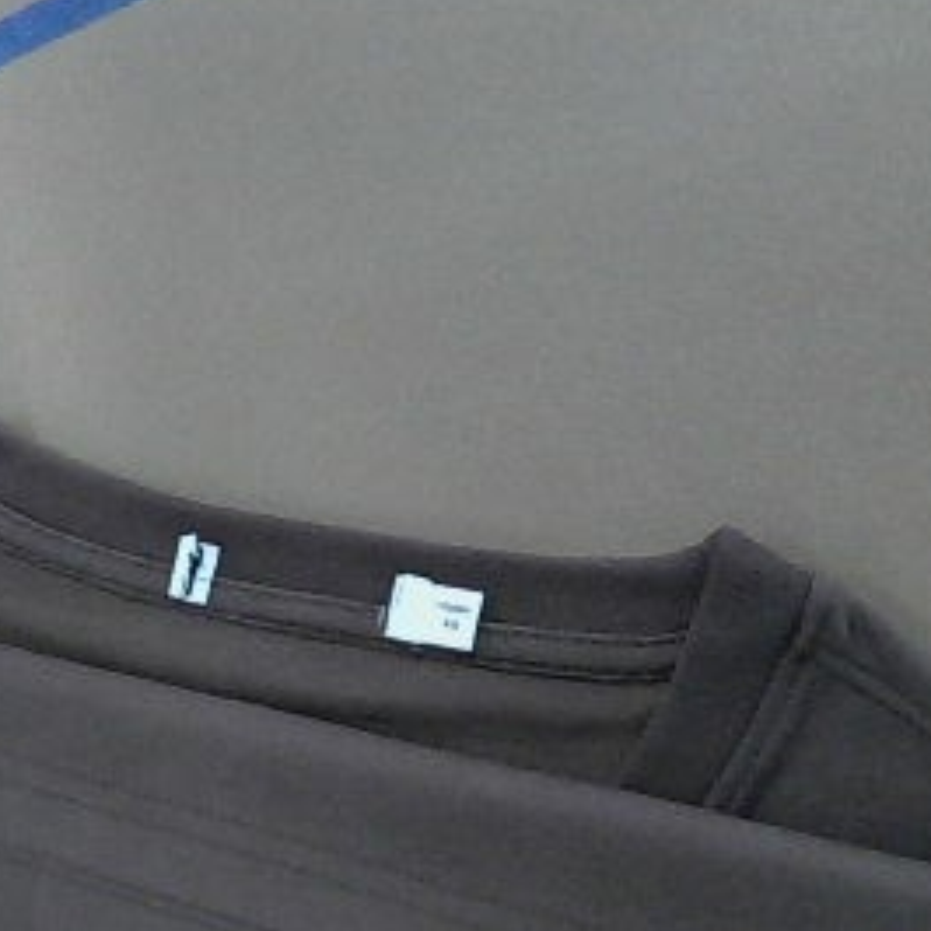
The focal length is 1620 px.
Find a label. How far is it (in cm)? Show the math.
Position in the image: (425, 610)
Edge pixels: (390, 604), (479, 621)
Size in the image = sqrt((479 - 390)^2 + (621 - 604)^2) = 91 px
Actual size: about 1.9 cm
Distance = focal length * actual size / size in the image = 1620 * 1.9 / 91 = 33.8 cm
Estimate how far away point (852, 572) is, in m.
0.299
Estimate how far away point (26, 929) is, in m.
0.353
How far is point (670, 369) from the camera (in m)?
0.310
